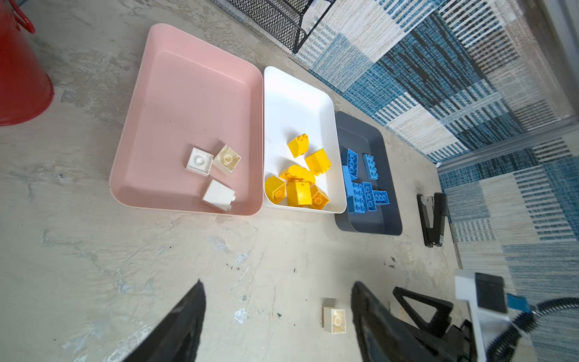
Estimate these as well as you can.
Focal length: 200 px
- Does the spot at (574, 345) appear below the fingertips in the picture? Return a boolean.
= true
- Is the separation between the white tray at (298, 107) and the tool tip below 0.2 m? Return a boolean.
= false
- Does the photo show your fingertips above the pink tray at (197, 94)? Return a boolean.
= false
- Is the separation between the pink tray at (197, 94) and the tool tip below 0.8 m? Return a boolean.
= true
